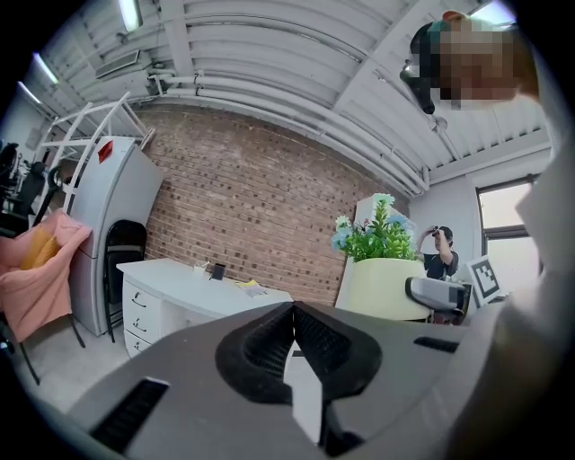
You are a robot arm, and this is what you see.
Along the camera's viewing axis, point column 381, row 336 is 4.8 centimetres out.
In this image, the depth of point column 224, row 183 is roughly 72.3 centimetres.
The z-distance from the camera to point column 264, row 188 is 78.5 centimetres.
